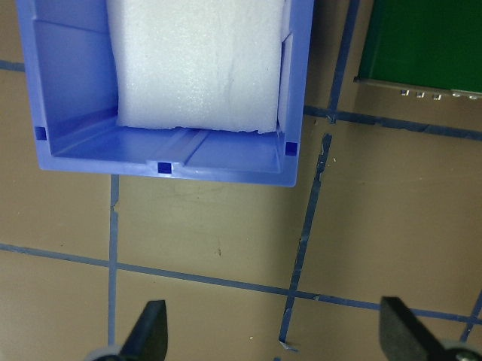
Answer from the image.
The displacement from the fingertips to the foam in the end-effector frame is 5.6 cm to the left, 15.4 cm up and 20.0 cm forward.
